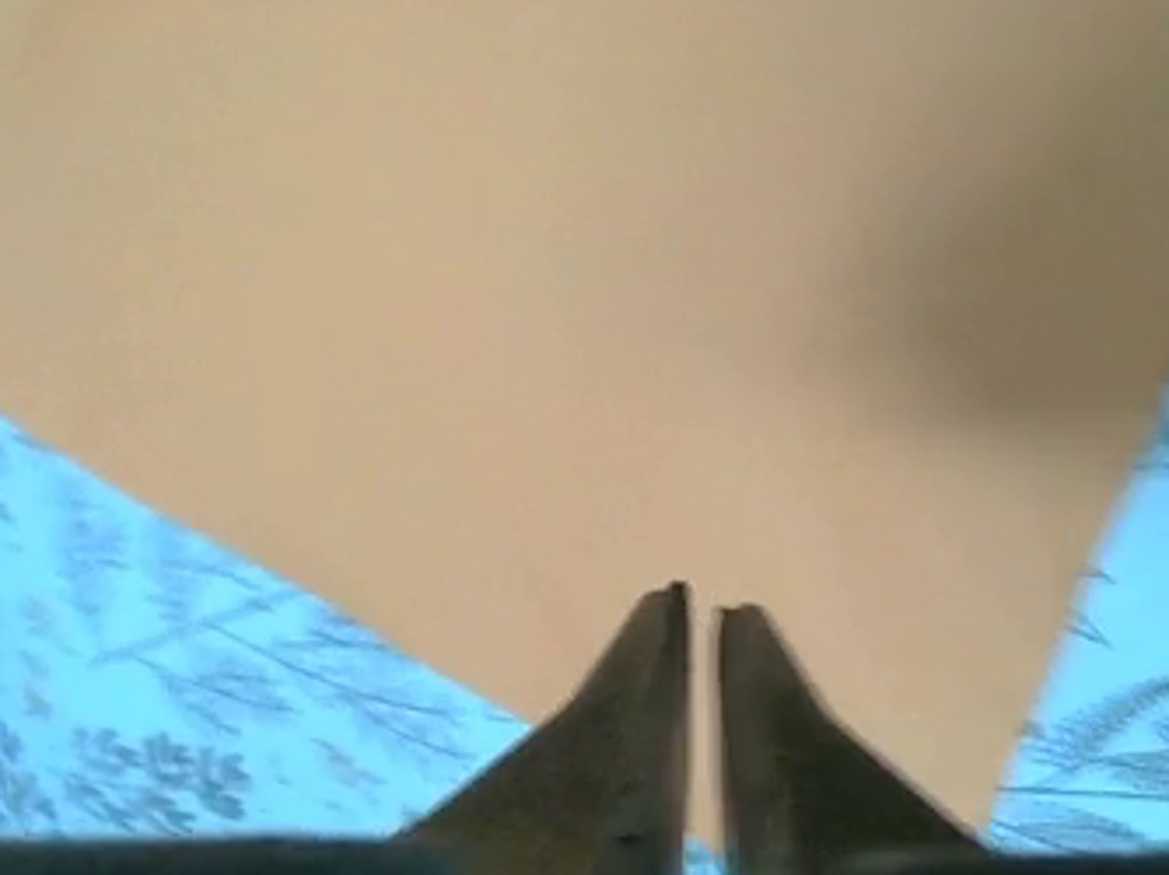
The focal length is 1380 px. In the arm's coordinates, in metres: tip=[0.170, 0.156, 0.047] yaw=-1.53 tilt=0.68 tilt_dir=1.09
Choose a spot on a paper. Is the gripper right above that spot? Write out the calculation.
Paper: at (572, 75)
Going straight down, the gripper lands at: (875, 476)
Error right in the image ≈ -0.046 m
Error up in the image ≈ 0.044 m
Image right, in the arm's axes = (cos(yaw), sin(yaw)) = (cos(-1.53), sin(-1.53)) = (0.041, -0.999)
Image up, in the arm's axes = (-sin(yaw), cos(yaw)) = (0.999, 0.041)
Move = error right × image right + error up × image up = -0.046 × (0.041, -0.999) + 0.044 × (0.999, 0.041) = (0.042, 0.048) m
Target = tip + move = (0.170, 0.156) + (0.042, 0.048) = (0.212, 0.204) m
Length of the move = √(0.042² + 0.048²) = 0.064 m
Lined up (within 0.02 m)? 0.064 ≥ 0.02, so no
